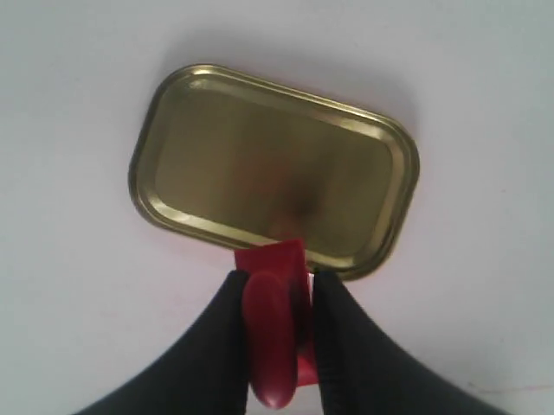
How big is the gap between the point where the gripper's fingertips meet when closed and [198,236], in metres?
0.102

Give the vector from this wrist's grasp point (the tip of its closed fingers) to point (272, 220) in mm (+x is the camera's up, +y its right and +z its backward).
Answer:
(16, -3, -93)

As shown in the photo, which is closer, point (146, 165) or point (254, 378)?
point (254, 378)

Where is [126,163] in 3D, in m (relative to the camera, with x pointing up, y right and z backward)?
(0.013, -0.076, -0.219)

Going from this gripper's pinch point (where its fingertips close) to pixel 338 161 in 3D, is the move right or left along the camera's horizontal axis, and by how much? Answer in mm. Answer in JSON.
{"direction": "right", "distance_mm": 29}

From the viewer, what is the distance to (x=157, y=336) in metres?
0.227

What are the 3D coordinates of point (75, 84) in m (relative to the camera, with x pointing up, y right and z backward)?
(0.053, -0.101, -0.218)

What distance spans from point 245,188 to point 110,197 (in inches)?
2.78

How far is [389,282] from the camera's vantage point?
8.77 inches

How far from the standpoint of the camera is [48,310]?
229mm

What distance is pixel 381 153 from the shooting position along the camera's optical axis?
21.0cm

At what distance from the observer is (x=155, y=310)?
22.7cm

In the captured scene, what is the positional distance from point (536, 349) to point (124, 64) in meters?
0.255

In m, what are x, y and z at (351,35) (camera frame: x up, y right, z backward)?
(0.077, 0.038, -0.215)

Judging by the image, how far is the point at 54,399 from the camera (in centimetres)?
23.1

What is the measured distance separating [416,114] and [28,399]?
10.05 inches

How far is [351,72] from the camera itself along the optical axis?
0.706 feet

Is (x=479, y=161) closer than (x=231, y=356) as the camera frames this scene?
No

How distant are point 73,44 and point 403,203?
185 mm

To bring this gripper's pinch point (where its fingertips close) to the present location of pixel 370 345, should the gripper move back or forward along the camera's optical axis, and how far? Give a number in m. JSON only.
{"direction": "back", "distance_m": 0.041}

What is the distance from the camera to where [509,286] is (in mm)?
221

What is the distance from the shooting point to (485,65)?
21.6 cm

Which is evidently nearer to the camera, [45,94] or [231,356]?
[231,356]

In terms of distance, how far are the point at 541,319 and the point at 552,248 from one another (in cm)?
3.7

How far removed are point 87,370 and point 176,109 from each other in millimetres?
147
